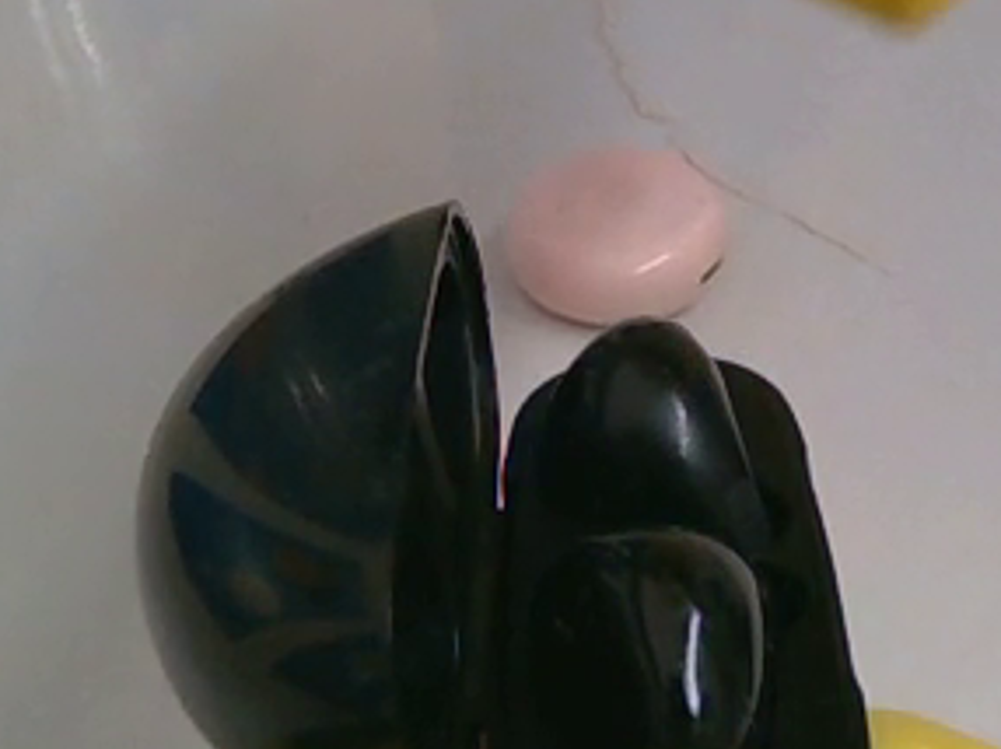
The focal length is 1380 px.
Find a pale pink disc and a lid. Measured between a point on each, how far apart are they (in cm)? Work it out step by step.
Pale pink disc: at (617, 236), depth ~ 29.5 cm
Lid: at (323, 463), depth ~ 6.7 cm
Gap across the image ~ 1.9 cm
Depth gap = 29.5 - 6.7 = 22.8 cm
Straight-line distance = sqrt(gap across the image**2 + depth gap**2) = sqrt(1.9**2 + 22.8**2) = 22.9 cm
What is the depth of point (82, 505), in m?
0.263
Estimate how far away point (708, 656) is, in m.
0.068
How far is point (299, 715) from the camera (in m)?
0.061
